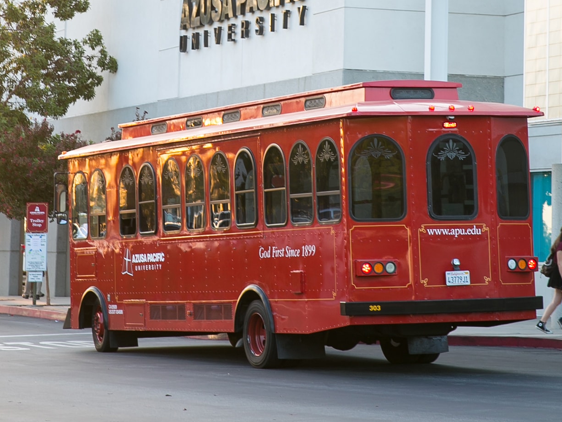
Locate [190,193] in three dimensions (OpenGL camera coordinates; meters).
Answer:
(-1.21, 0.24, -16.98)

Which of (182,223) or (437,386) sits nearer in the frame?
(437,386)

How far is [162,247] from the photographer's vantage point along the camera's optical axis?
1770 centimetres

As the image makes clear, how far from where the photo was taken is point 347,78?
91.3 ft

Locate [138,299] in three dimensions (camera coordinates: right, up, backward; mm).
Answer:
(-2052, -1277, -18344)

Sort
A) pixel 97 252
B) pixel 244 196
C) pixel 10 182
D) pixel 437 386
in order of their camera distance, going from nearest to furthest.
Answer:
pixel 437 386 < pixel 244 196 < pixel 97 252 < pixel 10 182

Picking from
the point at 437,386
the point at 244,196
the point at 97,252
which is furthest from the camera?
the point at 97,252

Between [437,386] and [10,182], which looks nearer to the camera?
[437,386]

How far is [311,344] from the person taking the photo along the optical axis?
15.4m

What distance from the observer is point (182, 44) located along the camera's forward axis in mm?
34603

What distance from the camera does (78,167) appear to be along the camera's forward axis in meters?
20.1

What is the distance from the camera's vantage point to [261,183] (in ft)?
51.1

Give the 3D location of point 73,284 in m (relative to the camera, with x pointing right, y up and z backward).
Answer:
(-3.30, -1.17, -20.17)

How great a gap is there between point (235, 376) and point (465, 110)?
399 cm

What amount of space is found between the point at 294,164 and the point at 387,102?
4.46 ft

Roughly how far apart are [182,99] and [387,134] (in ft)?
68.7

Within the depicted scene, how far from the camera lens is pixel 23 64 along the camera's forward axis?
38.4 meters

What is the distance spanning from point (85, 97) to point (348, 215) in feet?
86.6

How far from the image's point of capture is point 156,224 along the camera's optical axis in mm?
17810

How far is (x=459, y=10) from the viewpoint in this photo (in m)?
28.7

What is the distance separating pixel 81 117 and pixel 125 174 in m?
23.5

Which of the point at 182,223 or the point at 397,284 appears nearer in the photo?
the point at 397,284

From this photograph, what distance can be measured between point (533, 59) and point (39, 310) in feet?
46.8
